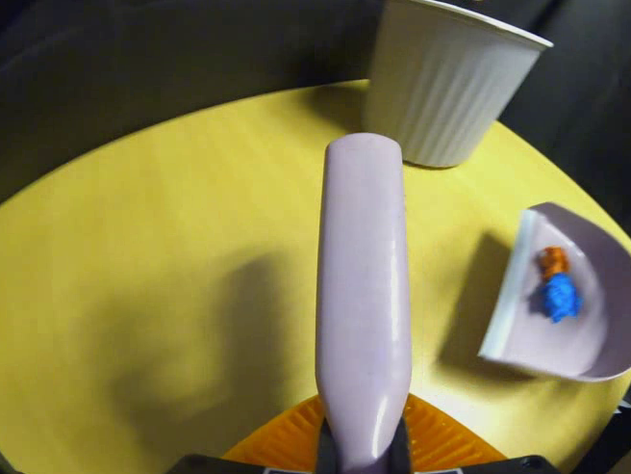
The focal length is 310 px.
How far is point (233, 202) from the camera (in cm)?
29.2
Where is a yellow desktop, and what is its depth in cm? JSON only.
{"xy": [148, 287], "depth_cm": 22.8}
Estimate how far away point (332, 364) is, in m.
0.101
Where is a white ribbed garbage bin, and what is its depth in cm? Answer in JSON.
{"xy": [444, 86], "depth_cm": 25.0}
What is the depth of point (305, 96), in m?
0.428
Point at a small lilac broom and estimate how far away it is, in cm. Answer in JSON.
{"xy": [364, 278], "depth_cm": 11.3}
